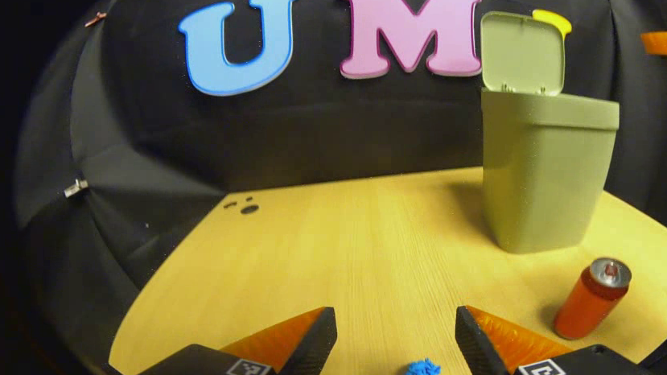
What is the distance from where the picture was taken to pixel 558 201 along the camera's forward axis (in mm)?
268

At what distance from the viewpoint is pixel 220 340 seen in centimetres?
27.5

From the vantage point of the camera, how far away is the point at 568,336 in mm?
144

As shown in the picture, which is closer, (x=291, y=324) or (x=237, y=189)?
(x=291, y=324)

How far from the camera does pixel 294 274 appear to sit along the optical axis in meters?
0.401

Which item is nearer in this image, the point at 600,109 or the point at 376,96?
the point at 600,109

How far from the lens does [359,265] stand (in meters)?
0.393

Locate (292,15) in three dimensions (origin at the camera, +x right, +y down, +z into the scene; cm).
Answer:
(-12.8, -46.1, 48.3)

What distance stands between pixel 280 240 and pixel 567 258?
1.764ft

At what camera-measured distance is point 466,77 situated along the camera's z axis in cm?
53.7

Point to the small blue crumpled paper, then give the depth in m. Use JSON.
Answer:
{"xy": [421, 372], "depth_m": 0.177}

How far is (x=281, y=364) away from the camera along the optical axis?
0.259 ft

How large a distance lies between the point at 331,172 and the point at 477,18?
0.633 meters

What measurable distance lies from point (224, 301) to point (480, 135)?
750mm

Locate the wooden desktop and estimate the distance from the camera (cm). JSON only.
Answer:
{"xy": [358, 245], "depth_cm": 44.8}

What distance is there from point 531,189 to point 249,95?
2.098ft

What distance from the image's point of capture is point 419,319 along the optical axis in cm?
26.4

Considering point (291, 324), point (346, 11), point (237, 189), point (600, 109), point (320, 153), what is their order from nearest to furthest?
point (291, 324) → point (600, 109) → point (346, 11) → point (320, 153) → point (237, 189)

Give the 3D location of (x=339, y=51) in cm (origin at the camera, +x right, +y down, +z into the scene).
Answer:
(-0.5, -36.4, 53.1)

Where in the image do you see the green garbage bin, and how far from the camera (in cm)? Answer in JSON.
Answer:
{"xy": [548, 170], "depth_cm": 25.5}

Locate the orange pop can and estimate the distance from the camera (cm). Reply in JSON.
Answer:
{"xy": [592, 297], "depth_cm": 12.4}
